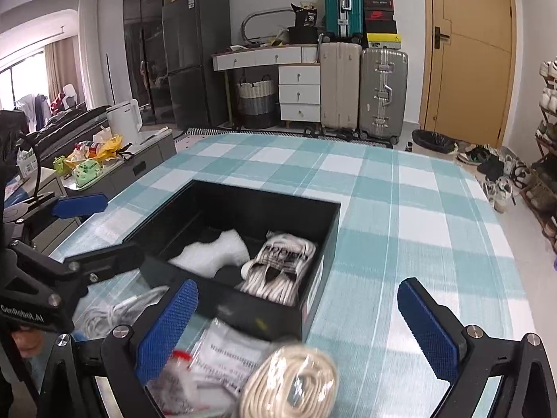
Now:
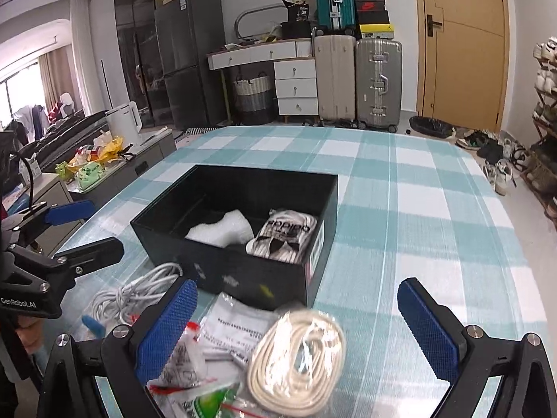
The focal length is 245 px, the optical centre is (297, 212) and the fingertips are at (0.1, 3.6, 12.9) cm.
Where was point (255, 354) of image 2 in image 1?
[248, 386]
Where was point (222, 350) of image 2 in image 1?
[215, 379]
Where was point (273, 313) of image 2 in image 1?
[268, 344]
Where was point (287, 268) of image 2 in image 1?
[283, 306]
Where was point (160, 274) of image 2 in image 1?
[154, 297]
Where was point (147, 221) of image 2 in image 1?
[139, 239]
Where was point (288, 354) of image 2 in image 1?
[281, 388]
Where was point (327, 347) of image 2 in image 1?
[320, 382]
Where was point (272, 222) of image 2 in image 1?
[269, 247]
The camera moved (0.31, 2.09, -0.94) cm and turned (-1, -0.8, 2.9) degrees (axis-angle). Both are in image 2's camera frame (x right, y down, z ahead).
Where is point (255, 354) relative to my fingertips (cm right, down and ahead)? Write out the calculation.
Match in image 1: (248, 386)
Lens distortion: too large to triangulate
Depth by eye: about 14.4 cm
Right of the camera: about -2.8 cm
Down from the camera: about 9.6 cm
From the fingertips = (right, down, depth) - fingertips = (-2.8, 9.6, 14.4) - (0.1, 3.6, 12.9) = (-2.9, 6.0, 1.5) cm
If I closed now, would that point be between the fingertips? no
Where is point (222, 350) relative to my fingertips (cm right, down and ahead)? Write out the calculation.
Match in image 1: (215, 379)
Lens distortion: too large to triangulate
Depth by eye: about 16.2 cm
Right of the camera: about -5.8 cm
Down from the camera: about 10.8 cm
From the fingertips = (right, down, depth) - fingertips = (-5.8, 10.8, 16.2) - (0.1, 3.6, 12.9) = (-5.9, 7.2, 3.3) cm
If I closed now, would that point be between the fingertips? no
